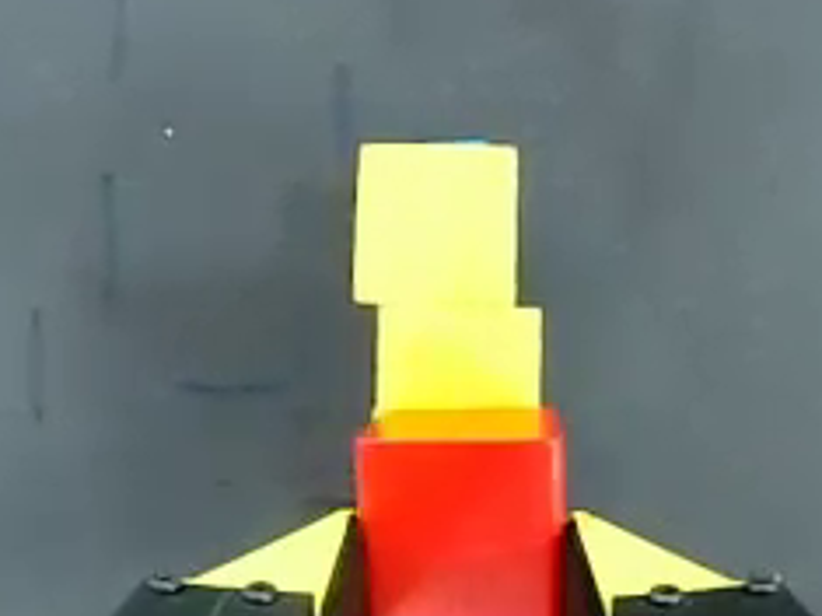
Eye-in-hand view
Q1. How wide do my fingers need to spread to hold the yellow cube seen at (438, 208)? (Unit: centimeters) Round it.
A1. 3 cm or so.

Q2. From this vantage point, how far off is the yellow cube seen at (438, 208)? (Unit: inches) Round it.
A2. The depth is 5 in.

